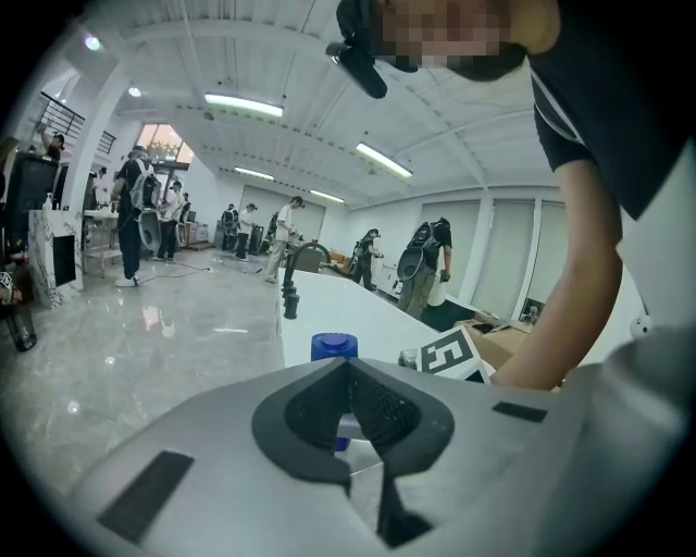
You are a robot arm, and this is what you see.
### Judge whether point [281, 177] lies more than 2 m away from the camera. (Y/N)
Y

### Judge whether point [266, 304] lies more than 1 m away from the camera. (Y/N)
Y

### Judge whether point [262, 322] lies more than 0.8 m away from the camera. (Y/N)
Y

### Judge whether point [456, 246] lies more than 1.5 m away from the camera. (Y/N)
Y

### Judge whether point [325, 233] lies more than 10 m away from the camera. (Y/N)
N

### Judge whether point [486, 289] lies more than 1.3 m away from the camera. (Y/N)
Y

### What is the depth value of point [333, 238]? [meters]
5.90 m

